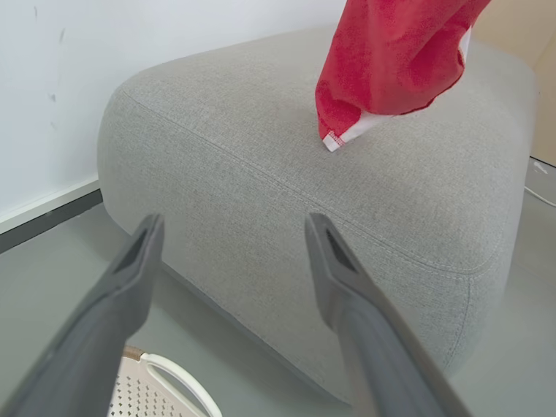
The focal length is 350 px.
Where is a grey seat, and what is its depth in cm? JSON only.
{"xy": [218, 159], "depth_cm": 41.6}
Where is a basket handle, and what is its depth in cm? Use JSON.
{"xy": [165, 366], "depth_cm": 37.4}
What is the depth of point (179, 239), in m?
0.48
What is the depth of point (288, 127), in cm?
42.5
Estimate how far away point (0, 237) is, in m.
0.60
